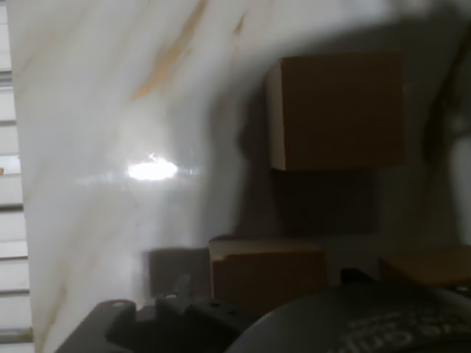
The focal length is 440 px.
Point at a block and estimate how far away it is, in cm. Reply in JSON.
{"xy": [336, 109], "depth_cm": 18.7}
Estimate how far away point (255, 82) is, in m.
0.233
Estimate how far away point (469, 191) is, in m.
0.235
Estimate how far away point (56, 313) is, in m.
0.240
